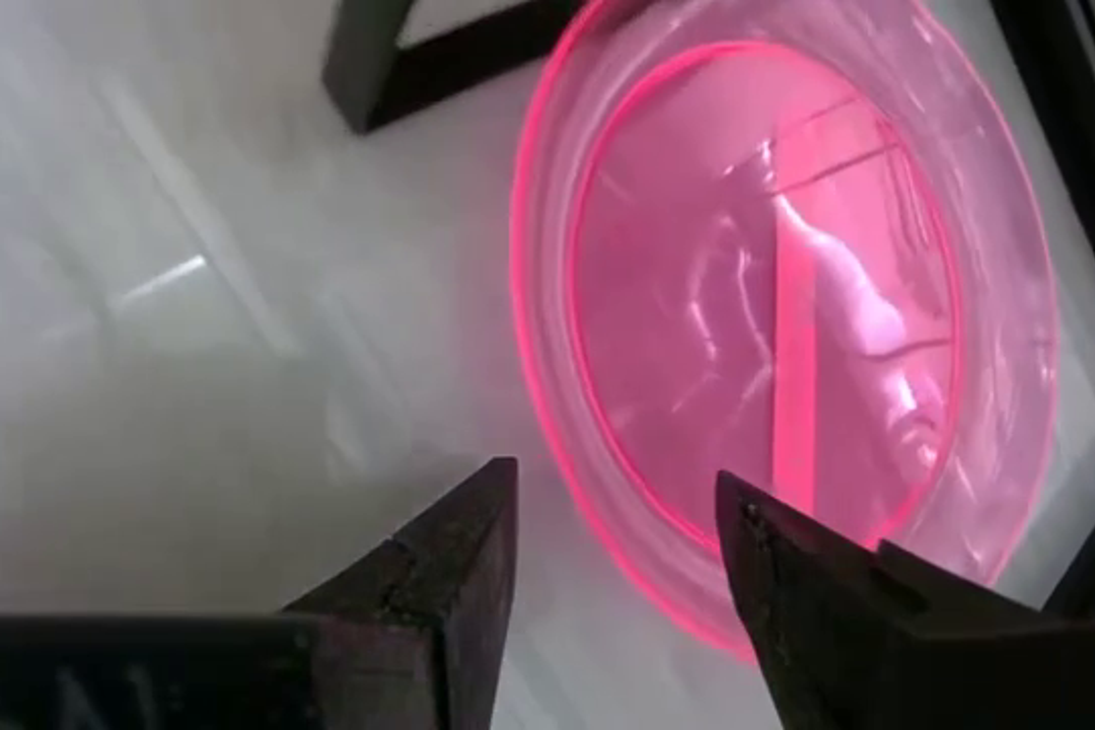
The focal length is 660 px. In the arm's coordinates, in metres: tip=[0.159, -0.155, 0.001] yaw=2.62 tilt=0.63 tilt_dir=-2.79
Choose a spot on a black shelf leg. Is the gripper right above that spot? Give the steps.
Black shelf leg: at (424, 57)
Where the gripper would land: (576, 476)
Gap right in the picture ≈ -0.030 m
Gap up in the picture ≈ 0.073 m
Picture right, in the arm's axes = (cos(yaw), sin(yaw)) = (cos(2.62), sin(2.62)) = (-0.867, 0.498)
Picture up, in the arm's axes = (-sin(yaw), cos(yaw)) = (-0.498, -0.867)
Move = gap right × picture right + gap up × picture up = -0.030 × (-0.867, 0.498) + 0.073 × (-0.498, -0.867) = (-0.010, -0.078) m
New position = tip + move = (0.159, -0.155) + (-0.010, -0.078) = (0.149, -0.233) m
Distance to move = √((-0.010)² + (-0.078)²) = 0.079 m
Lined up (within 0.02 m)? 0.079 ≥ 0.02, so no
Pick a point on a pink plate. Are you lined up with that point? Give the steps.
Pink plate: at (808, 305)
Where the gripper would land: (576, 476)
Gap right in the picture ≈ 0.059 m
Gap up in the picture ≈ 0.037 m
Picture right, in the arm's axes = (cos(yaw), sin(yaw)) = (cos(2.62), sin(2.62)) = (-0.867, 0.498)
Picture up, in the arm's axes = (-sin(yaw), cos(yaw)) = (-0.498, -0.867)
Move = gap right × picture right + gap up × picture up = 0.059 × (-0.867, 0.498) + 0.037 × (-0.498, -0.867) = (-0.070, -0.003) m
New position = tip + move = (0.159, -0.155) + (-0.070, -0.003) = (0.089, -0.158) m
Distance to move = √((-0.070)² + (-0.003)²) = 0.070 m
Lined up (within 0.02 m)? 0.070 ≥ 0.02, so no
